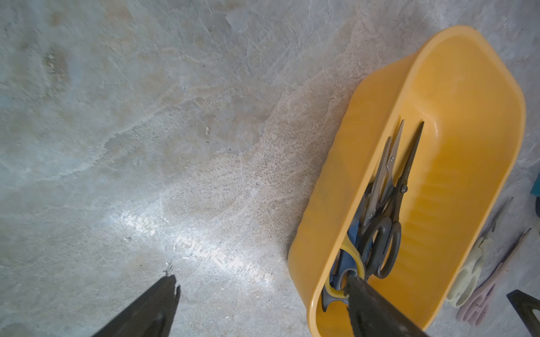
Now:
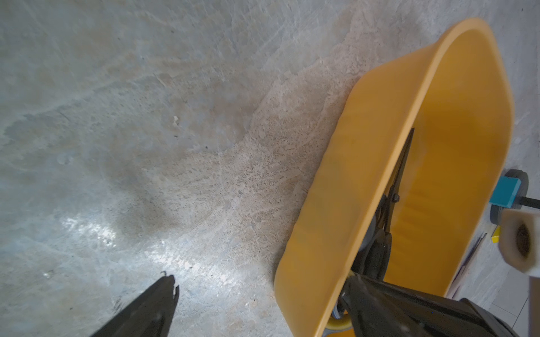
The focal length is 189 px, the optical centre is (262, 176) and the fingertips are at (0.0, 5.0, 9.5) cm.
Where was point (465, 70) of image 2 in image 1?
[463, 67]
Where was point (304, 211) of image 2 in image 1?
[312, 200]
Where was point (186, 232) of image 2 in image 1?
[216, 214]
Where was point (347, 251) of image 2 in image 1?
[337, 235]
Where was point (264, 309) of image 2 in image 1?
[280, 282]
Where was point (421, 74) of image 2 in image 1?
[401, 80]
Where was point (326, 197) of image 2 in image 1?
[328, 186]
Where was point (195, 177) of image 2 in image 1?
[222, 172]
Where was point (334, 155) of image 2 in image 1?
[336, 151]
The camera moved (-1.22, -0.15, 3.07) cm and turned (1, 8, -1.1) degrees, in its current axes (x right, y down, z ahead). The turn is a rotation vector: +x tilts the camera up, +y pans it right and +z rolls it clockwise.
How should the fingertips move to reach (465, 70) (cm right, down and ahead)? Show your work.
Same point in image 1: (463, 67)
Lens distortion: small
Without the rotation = (463, 67) rotated by (-1, -8, 1.1) degrees = (414, 87)
Parallax in x = 414 - 465 = -51 px
Pixels from centre = 414 - 262 = 152 px
Depth = (focal length * move right - pixels from centre * move ahead) / parallax = (189 * (-1.22) - 152 * 3.07) / (-51) = (-230.58 - 466.64) / (-51) = -697.22 / (-51) = 13.7 cm
Right of the camera ~ 14.7 cm
Down from the camera ~ -7.2 cm
Offset = (right, down, depth) - fingertips = (14.7, -7.2, 13.7) - (0.0, 5.0, 9.5) = (14.7, -12.2, 4.2) cm
Would closing now pinch that exact spot? no
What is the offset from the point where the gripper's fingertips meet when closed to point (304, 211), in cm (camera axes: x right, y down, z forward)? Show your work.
Same point in image 1: (312, 200)
Lens distortion: small
Without the rotation = (312, 200) rotated by (-1, -8, 1.1) degrees = (284, 203)
Parallax in x = 284 - 304 = -20 px
Pixels from centre = 284 - 262 = 22 px
Depth = (focal length * move right - pixels from centre * move ahead) / parallax = (189 * (-1.22) - 22 * 3.07) / (-20) = (-230.58 - 67.54) / (-20) = -298.12 / (-20) = 14.9 cm
Right of the camera ~ 3.3 cm
Down from the camera ~ 2.6 cm
Offset = (right, down, depth) - fingertips = (3.3, 2.6, 14.9) - (0.0, 5.0, 9.5) = (3.3, -2.4, 5.4) cm
Would closing now pinch that exact spot? no
